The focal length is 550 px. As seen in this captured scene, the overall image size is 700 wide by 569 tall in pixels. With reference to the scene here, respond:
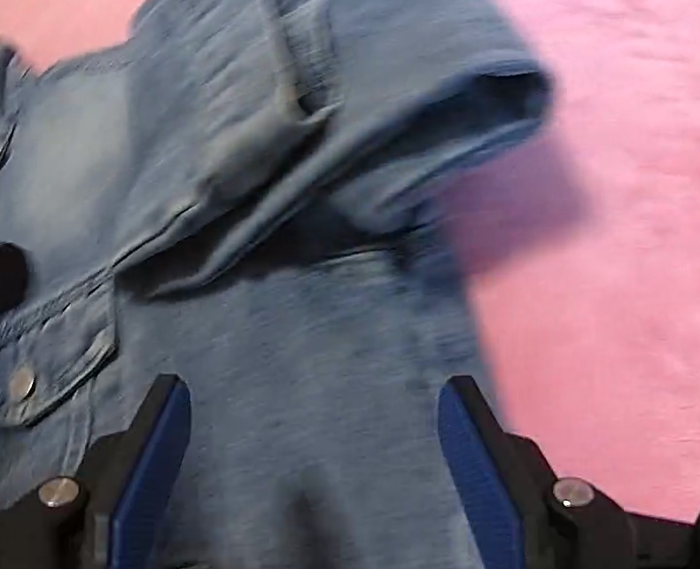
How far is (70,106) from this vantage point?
0.318 m

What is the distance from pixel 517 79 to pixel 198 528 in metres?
0.164

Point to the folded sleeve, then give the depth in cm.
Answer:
(339, 96), 15.7 cm

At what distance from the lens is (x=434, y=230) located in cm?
17.6

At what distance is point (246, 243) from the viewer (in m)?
0.183

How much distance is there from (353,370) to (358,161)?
0.207 ft

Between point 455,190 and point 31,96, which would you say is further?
point 31,96

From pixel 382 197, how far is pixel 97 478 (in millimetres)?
107

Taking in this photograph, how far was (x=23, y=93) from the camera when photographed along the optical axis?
1.121ft

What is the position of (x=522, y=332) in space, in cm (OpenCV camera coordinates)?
(5.1, 1.5, 15.4)

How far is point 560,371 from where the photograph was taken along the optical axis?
14.5 centimetres

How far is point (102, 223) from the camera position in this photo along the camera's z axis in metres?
0.244

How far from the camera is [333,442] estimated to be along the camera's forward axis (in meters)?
0.157

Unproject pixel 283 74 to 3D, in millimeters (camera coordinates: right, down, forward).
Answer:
(-21, -68, 164)

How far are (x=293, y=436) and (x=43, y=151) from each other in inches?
10.55

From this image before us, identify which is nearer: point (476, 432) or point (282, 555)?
point (476, 432)

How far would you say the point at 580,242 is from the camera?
0.159m
